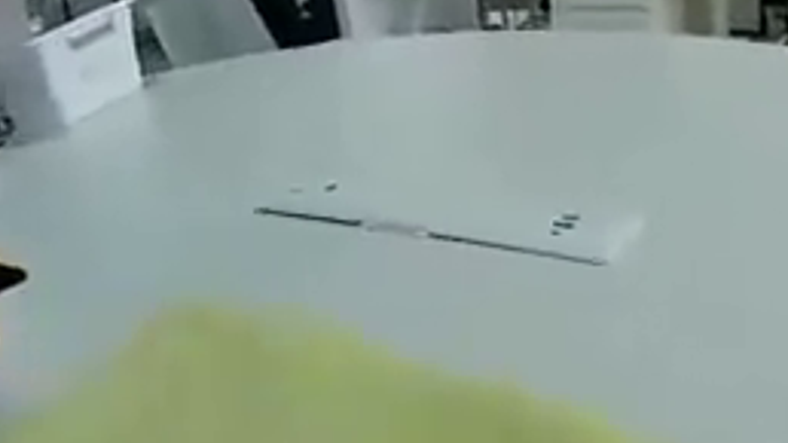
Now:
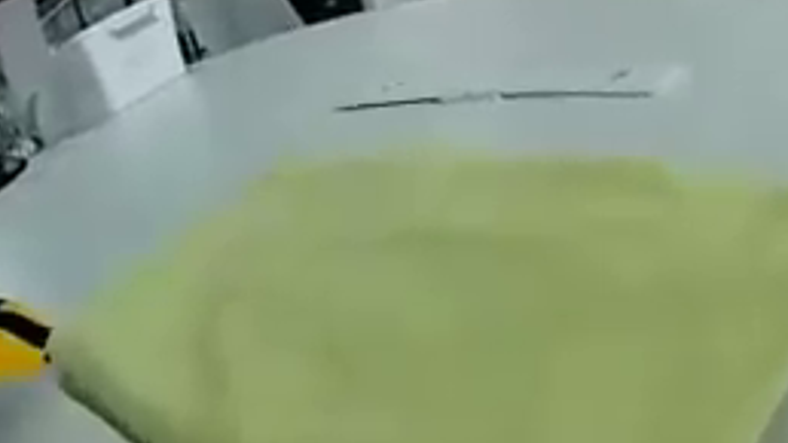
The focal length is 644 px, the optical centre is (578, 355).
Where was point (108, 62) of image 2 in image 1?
[61, 72]
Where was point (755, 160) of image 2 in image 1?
[712, 405]
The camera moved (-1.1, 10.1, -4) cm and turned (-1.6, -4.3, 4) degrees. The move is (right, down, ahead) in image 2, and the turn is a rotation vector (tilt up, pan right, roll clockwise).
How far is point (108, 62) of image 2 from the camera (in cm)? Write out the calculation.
Match in image 1: (61, 72)
Lens distortion: too large to triangulate
Depth by eye ≈ 102.3 cm
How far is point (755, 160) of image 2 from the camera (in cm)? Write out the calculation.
Match in image 1: (712, 405)
Lens distortion: too large to triangulate
Depth by eye ≈ 28.9 cm
